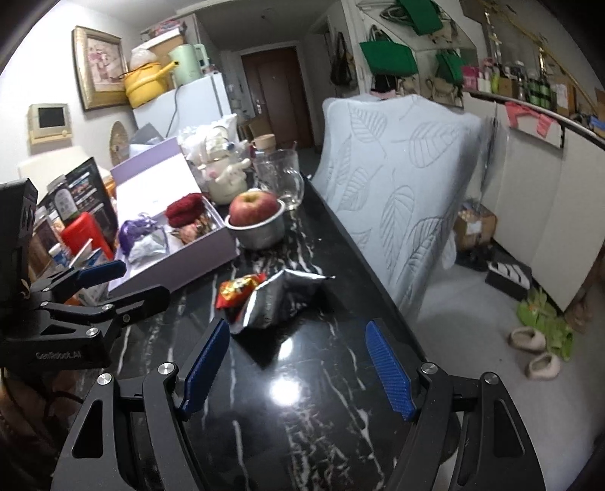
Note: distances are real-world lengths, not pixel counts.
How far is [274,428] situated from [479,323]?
1167 millimetres

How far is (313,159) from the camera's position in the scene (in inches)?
128.44

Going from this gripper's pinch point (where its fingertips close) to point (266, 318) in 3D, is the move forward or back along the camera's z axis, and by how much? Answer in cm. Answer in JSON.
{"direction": "forward", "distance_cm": 9.7}

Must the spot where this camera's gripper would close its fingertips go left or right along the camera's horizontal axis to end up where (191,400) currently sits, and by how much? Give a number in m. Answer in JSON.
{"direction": "left", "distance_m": 0.038}

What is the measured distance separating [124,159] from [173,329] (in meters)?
0.76

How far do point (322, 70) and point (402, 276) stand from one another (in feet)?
11.19

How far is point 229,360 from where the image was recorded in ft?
0.74

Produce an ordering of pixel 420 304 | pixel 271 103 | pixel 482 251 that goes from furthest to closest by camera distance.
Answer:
pixel 271 103
pixel 482 251
pixel 420 304

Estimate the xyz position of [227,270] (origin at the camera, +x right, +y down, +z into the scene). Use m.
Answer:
(-0.107, 0.019, 0.345)

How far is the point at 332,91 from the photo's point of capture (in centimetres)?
254.0

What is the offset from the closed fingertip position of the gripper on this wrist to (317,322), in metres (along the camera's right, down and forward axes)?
(0.021, 0.034, 0.116)

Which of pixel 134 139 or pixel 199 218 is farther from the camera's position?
pixel 134 139

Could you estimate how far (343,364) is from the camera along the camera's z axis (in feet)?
0.66

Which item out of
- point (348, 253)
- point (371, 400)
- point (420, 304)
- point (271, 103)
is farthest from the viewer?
point (271, 103)

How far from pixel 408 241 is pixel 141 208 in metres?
0.57

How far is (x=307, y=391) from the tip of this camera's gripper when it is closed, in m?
0.10

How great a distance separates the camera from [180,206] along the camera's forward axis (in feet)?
1.23

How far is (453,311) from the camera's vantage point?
3.147ft

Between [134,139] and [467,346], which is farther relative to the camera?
[467,346]

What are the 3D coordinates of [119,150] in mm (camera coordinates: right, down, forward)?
(-685, -415, 629)

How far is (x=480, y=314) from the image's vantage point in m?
0.89

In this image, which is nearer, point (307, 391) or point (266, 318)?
point (307, 391)

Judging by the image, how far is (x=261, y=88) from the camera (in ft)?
9.94

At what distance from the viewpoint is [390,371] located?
0.08 m

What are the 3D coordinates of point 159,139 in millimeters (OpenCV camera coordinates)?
(-470, -403, 615)

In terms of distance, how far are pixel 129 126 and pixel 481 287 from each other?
2.16 meters

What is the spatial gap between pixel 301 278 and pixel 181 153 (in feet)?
1.90
